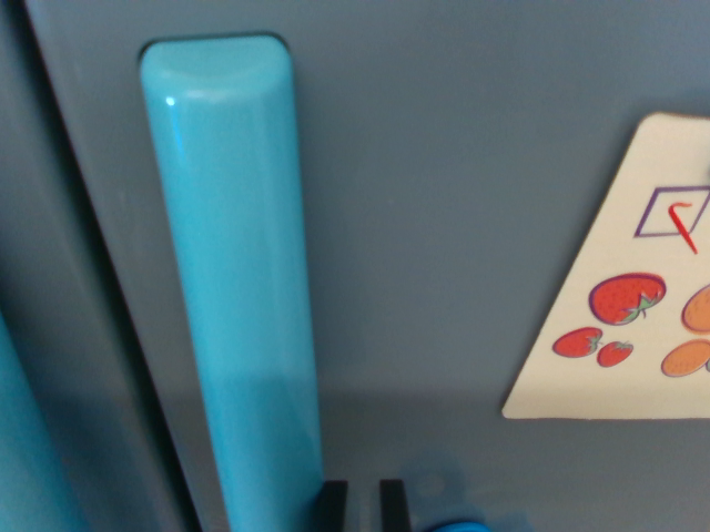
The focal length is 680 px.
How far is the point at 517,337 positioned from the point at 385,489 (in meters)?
0.041

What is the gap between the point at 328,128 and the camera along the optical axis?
105mm

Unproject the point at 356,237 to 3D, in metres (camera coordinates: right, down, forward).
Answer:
(-0.001, -0.006, 0.118)

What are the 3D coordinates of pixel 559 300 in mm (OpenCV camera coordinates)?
(40, 5, 134)

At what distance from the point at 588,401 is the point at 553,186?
0.201 ft

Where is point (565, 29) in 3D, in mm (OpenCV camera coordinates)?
(31, -37, 102)

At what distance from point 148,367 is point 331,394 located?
0.122ft

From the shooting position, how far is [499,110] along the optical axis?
0.354 ft

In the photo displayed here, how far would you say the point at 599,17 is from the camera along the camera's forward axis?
10.2cm

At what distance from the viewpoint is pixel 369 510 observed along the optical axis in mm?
169

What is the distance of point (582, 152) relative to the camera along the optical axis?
0.376 feet

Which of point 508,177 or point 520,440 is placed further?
point 520,440

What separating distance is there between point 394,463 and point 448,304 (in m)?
0.049

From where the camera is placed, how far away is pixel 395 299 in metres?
0.128

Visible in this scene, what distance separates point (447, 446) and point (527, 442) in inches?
0.78

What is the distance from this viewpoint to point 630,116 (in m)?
0.112

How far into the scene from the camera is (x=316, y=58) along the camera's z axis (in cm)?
9.9

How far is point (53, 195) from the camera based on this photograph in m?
0.104

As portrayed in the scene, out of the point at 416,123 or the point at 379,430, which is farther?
the point at 379,430

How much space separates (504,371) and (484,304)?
2.1cm

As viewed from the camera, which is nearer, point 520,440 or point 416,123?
point 416,123
